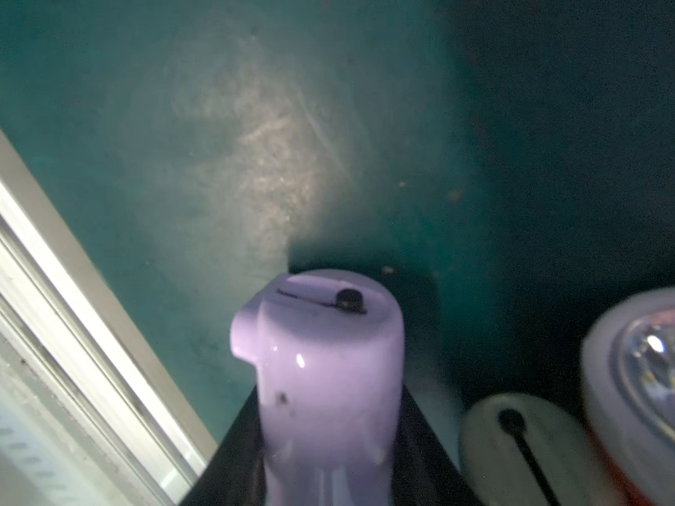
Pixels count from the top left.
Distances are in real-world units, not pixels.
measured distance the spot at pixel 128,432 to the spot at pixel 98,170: 0.114m
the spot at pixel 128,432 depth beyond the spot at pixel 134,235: 0.039m
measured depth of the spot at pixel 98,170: 0.080m
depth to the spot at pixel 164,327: 0.101m
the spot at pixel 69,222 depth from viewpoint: 0.087m
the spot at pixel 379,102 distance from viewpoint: 0.067m
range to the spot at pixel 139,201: 0.083m
